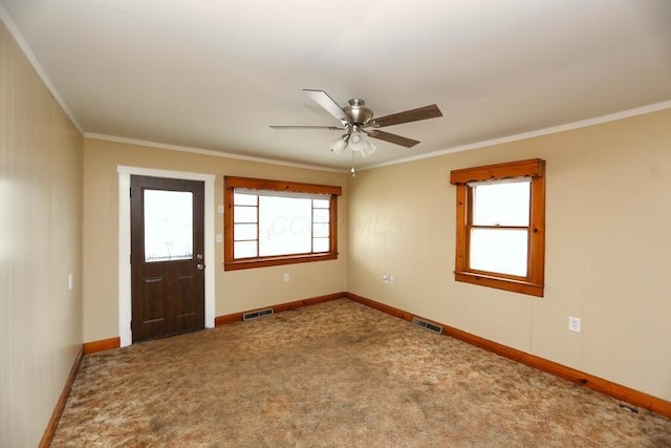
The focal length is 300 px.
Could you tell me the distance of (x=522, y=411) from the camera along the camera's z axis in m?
2.39

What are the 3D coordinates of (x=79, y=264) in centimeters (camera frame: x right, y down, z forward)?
(-265, 42, 312)

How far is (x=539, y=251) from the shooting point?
3121 millimetres

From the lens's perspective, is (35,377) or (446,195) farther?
(446,195)

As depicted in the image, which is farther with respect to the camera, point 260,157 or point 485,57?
point 260,157

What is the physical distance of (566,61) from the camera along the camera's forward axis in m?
1.77

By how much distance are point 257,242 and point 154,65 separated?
3153mm

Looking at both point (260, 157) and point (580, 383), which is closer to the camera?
point (580, 383)

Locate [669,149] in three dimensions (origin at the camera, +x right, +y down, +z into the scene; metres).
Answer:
(2.63, -0.59, 2.38)

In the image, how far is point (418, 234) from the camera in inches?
172

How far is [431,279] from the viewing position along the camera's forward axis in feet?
13.8

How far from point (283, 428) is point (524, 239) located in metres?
3.03

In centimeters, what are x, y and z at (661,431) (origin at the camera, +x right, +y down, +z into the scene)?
(236, 151, 219)

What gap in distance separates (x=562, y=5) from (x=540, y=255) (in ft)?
8.12

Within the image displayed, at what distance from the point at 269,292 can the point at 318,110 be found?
3117 mm

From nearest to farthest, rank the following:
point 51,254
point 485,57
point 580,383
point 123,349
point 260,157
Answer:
point 485,57, point 51,254, point 580,383, point 123,349, point 260,157

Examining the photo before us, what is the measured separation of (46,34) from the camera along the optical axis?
60.6 inches

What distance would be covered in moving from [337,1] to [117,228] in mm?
3514

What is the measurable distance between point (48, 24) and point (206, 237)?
9.63ft

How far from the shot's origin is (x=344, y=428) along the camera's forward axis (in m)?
2.19

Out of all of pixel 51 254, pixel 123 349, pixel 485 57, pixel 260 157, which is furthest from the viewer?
pixel 260 157

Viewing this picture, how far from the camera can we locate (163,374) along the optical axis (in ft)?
9.55

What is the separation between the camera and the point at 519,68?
1855mm
